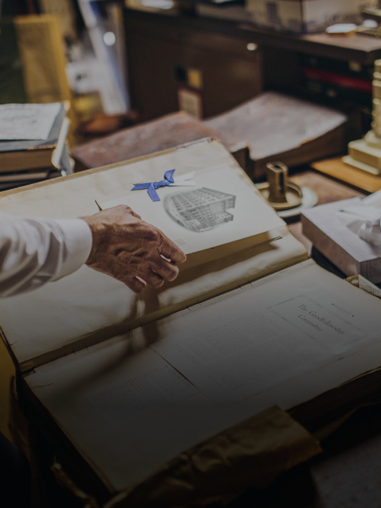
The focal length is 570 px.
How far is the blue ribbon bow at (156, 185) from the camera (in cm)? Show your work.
Opposite edges: (131, 189), (174, 171)
Real size ≈ 8.1 cm
Size in the image = √((174 - 131)² + (189 - 171)²) = 47 px
Depth = focal length × real size / size in the image = 570 × 8.1 / 47 = 98.2 cm
